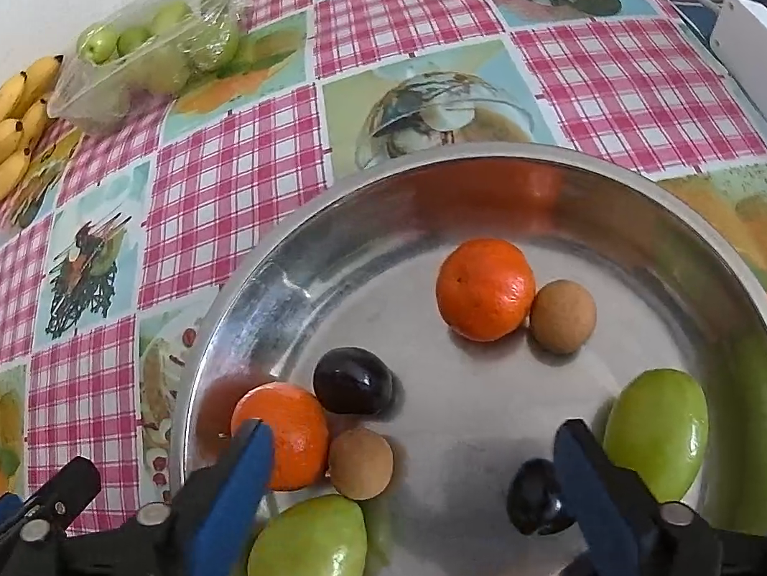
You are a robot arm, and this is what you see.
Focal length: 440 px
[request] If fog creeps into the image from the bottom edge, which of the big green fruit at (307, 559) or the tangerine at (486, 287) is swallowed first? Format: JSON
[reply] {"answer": "the big green fruit"}
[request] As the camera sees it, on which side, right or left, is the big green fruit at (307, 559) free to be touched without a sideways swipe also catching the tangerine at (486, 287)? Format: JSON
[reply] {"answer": "left"}
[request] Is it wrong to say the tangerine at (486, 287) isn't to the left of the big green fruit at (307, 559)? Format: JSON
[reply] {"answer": "no"}
